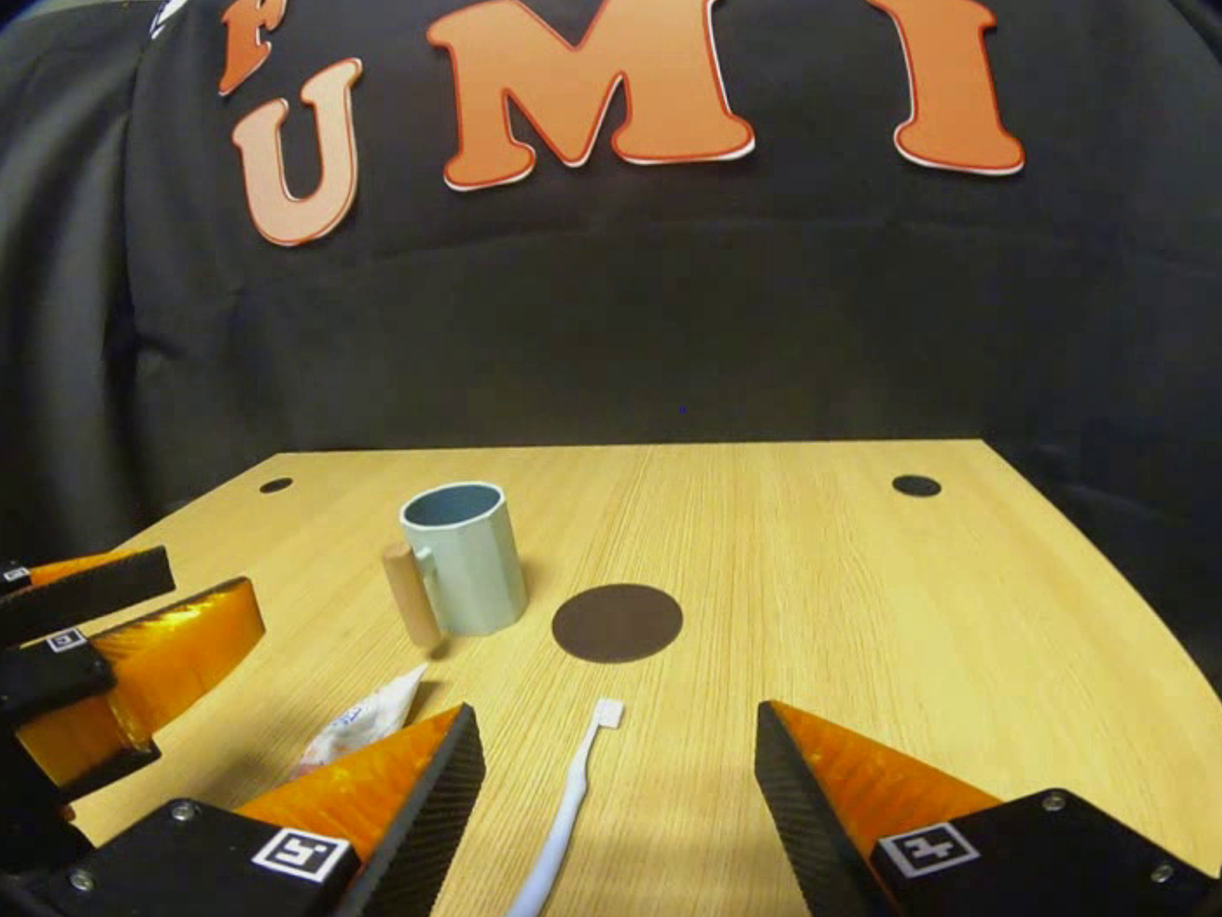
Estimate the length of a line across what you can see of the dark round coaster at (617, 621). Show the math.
Physical size ≈ 9.0 cm
Edge pixels: (553, 624), (680, 624)
Size in the image = 680 - 553 = 127 px
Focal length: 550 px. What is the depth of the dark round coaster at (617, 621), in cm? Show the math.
Distance from the camera = focal length × physical size / size in the image = 550 × 9.0 / 127 = 39.0 cm
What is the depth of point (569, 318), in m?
0.642
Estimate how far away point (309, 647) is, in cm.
36.5
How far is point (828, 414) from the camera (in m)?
0.633
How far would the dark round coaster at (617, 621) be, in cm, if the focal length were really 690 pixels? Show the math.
Distance from the camera = focal length × physical size / size in the image = 690 × 9.0 / 127 = 48.9 cm
